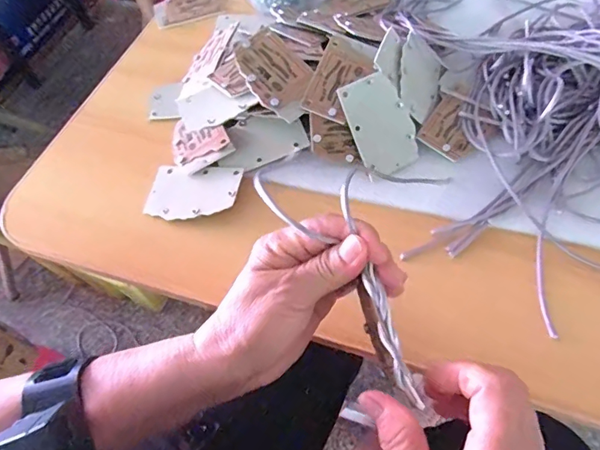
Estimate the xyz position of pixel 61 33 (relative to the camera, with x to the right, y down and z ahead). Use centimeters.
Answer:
(-87.9, -70.5, 169.1)

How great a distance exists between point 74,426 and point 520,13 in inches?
22.11

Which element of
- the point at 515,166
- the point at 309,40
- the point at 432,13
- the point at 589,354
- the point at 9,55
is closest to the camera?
the point at 589,354

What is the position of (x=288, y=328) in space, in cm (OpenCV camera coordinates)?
(-0.7, 5.9, 26.4)

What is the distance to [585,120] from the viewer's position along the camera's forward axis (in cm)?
40.5

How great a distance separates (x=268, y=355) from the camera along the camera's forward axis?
0.866ft

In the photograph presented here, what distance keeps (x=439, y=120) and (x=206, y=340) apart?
0.959ft

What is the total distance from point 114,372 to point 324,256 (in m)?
0.145

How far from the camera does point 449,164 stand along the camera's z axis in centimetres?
40.7

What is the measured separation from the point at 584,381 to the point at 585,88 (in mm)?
265

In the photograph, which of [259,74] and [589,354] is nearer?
[589,354]

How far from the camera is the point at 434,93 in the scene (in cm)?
43.9

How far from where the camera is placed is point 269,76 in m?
0.407

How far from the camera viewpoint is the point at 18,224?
0.446 metres

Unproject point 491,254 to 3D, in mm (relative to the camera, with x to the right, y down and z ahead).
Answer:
(153, 23, 366)

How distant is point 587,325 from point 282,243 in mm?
238

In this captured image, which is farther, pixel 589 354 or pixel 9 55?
pixel 9 55

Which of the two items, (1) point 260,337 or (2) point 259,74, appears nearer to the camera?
(1) point 260,337

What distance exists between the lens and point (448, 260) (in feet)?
1.207

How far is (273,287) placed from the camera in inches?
10.21

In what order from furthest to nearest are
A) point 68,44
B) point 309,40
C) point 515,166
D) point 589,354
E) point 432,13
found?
1. point 68,44
2. point 432,13
3. point 309,40
4. point 515,166
5. point 589,354

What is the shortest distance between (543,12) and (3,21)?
1611 mm

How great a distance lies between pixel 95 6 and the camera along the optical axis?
69.55 inches
